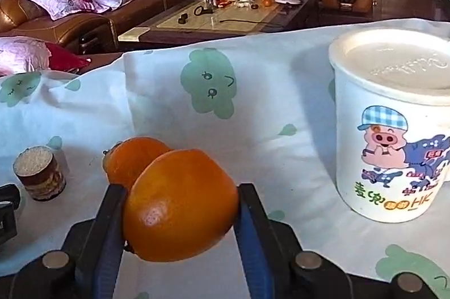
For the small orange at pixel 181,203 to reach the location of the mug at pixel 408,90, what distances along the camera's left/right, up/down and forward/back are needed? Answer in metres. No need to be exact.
right by 0.10 meters, up by 0.04 meters, forward by 0.03 meters
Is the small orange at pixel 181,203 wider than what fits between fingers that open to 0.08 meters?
nope
